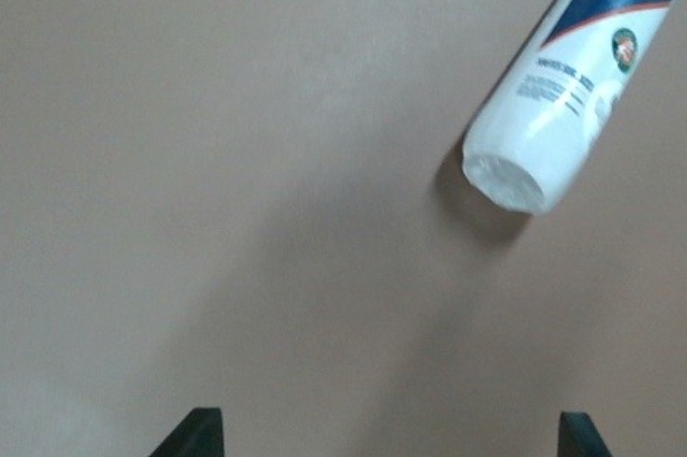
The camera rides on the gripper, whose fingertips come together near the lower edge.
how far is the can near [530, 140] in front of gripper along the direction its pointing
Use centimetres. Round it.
19
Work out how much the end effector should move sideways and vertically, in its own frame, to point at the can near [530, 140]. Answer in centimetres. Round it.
right 7, then up 10
